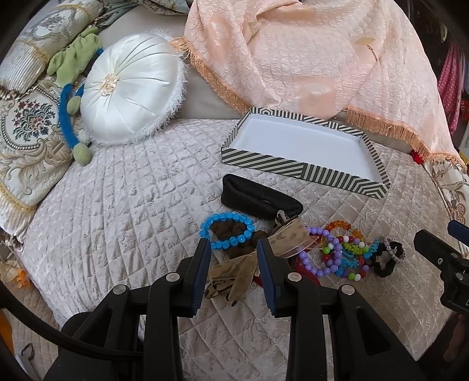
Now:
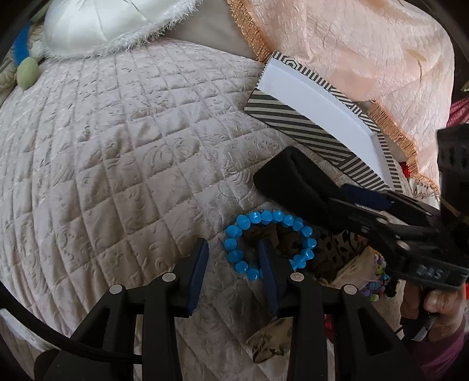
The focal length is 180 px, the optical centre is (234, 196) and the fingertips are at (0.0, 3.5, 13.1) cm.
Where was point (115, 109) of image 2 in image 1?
[149, 177]
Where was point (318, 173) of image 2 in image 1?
[252, 184]
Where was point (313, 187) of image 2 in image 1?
[247, 193]
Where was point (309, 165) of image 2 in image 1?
[244, 181]
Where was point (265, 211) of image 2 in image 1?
[225, 214]
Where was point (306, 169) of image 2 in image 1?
[241, 185]
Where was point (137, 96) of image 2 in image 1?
[160, 168]
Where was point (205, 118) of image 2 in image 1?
[199, 173]
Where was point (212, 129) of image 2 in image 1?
[203, 178]
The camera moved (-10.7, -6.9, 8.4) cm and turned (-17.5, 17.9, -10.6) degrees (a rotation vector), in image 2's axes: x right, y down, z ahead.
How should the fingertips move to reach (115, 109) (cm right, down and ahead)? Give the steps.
In image 1: (149, 177)
Lens distortion: too large to triangulate
Depth by eye: about 13.3 cm
Right of the camera: about -11.7 cm
Down from the camera: about -8.6 cm
From the fingertips = (right, down, depth) - fingertips = (-11.7, -8.6, 13.3) - (0.0, 3.5, 13.1) = (-11.7, -12.1, 0.2) cm
Is that point where the fingertips would close? no
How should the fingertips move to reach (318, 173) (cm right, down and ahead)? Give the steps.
In image 1: (252, 184)
Lens distortion: too large to triangulate
Depth by eye: about 12.7 cm
Right of the camera: about 6.4 cm
Down from the camera: about -1.8 cm
From the fingertips = (right, down, depth) - fingertips = (6.4, -1.8, 12.7) - (0.0, 3.5, 13.1) = (6.4, -5.3, -0.4) cm
Is that point where the fingertips would close? no
